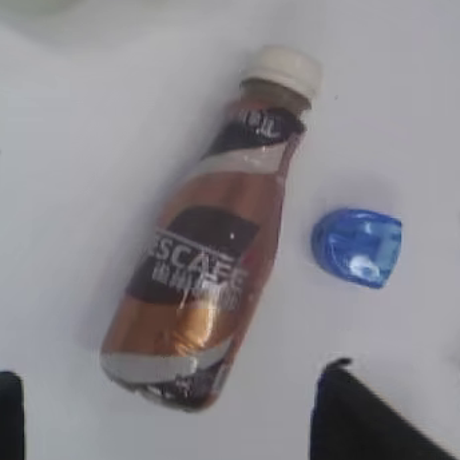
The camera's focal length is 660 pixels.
With col = 1 - int(2 * x / width), which index would the blue pencil sharpener seen at (359, 246) get, column 0 or column 1?
Column 0.
From the camera's view, which side of the coffee bottle seen at (205, 273) faces away from the blue pencil sharpener seen at (359, 246), left or right, so a sideways reach there won't hit the blue pencil sharpener seen at (359, 246)?
Left.
